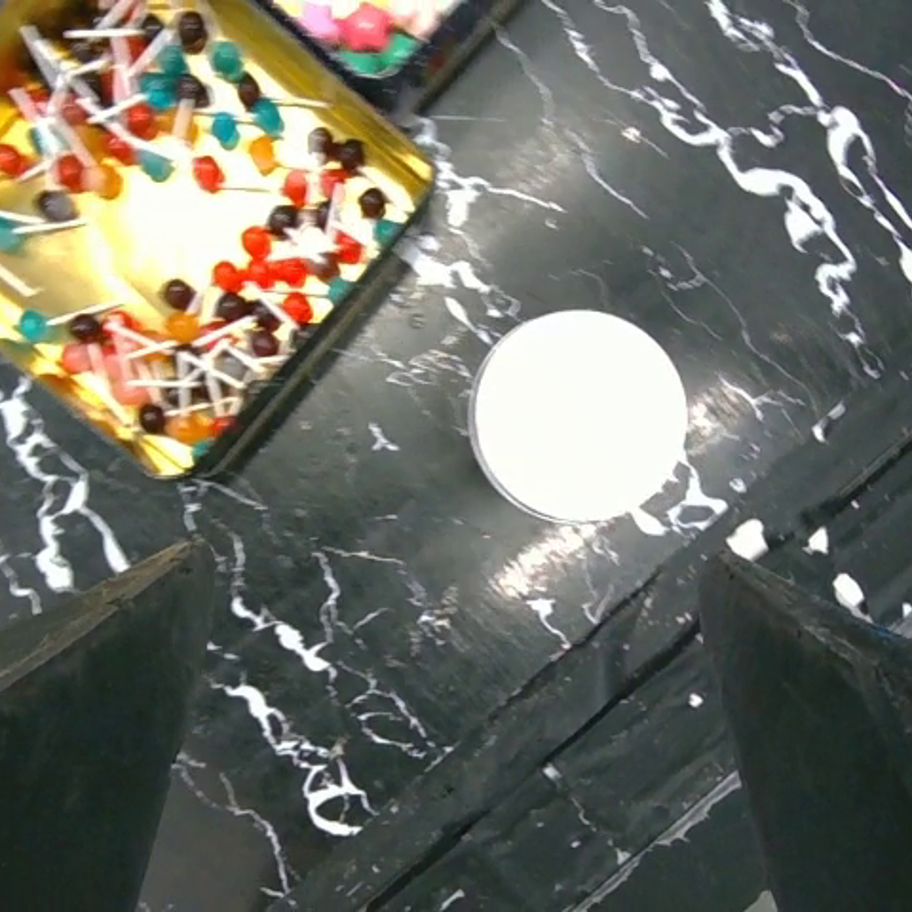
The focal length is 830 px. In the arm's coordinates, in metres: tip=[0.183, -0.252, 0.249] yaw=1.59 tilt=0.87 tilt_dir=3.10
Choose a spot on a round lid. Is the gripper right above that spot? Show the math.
Round lid: at (578, 403)
Going straight down, the gripper lands at: (427, 495)
Error right in the image: about 0.057 m
Error up in the image: about 0.039 m
Image right, in the arm's axes = (cos(yaw), sin(yaw)) = (cos(1.59), sin(1.59)) = (-0.019, 1.000)
Image up, in the arm's axes = (-sin(yaw), cos(yaw)) = (-1.000, -0.019)
Move = error right * image right + error up * image up = 0.057 * (-0.019, 1.000) + 0.039 * (-1.000, -0.019) = (-0.040, 0.056) m
New position = tip + move = (0.183, -0.252) + (-0.040, 0.056) = (0.143, -0.196) m
Length of the move = sqrt((-0.040)^2 + 0.056^2) = 0.069 m
Lined up (within 0.02 m)? 0.069 >= 0.02, so no
